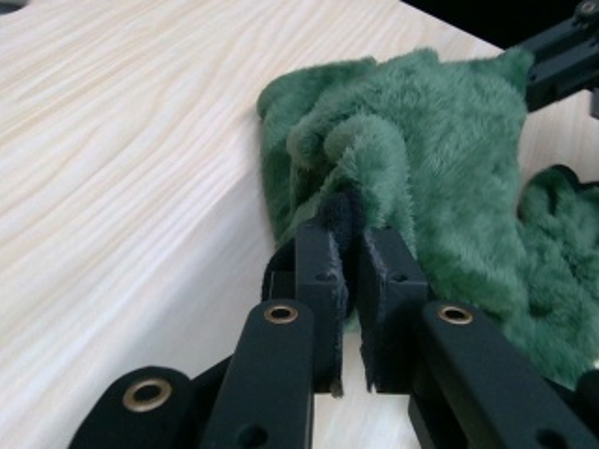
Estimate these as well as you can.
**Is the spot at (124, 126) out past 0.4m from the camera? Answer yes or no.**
no

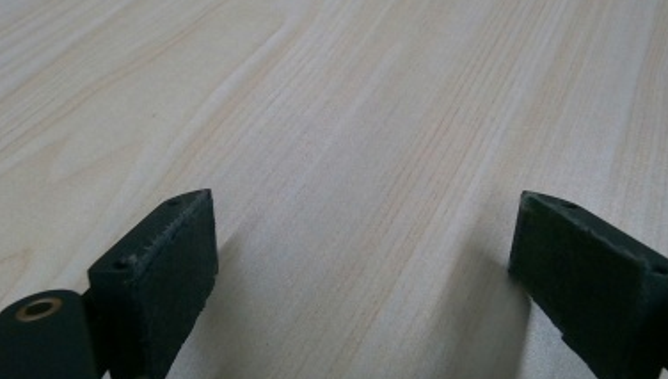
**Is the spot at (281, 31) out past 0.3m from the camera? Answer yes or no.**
no

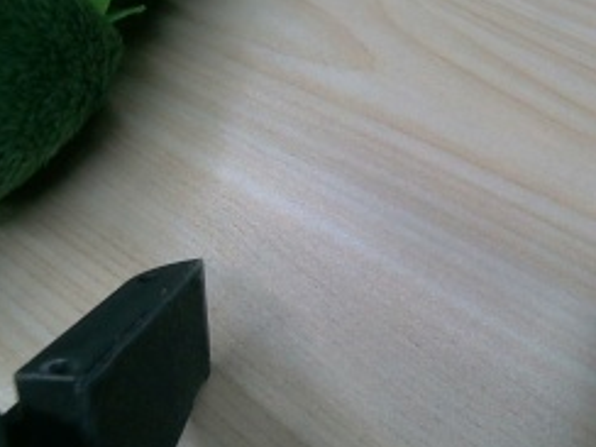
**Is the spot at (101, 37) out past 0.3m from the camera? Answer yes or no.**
no

